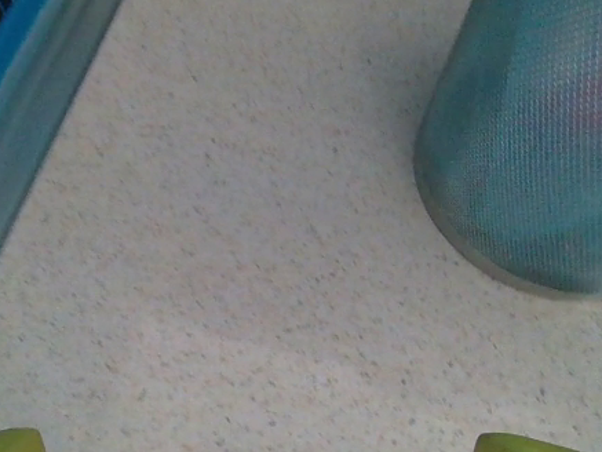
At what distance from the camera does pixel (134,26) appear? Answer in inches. approx. 19.1 inches
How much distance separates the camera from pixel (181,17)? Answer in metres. approx. 0.497 metres
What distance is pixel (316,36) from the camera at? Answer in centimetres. approx. 50.6 centimetres
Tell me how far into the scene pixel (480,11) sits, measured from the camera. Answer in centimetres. approx. 33.7 centimetres
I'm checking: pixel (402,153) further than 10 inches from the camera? yep
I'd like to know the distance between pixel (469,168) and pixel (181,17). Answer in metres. approx. 0.298 metres
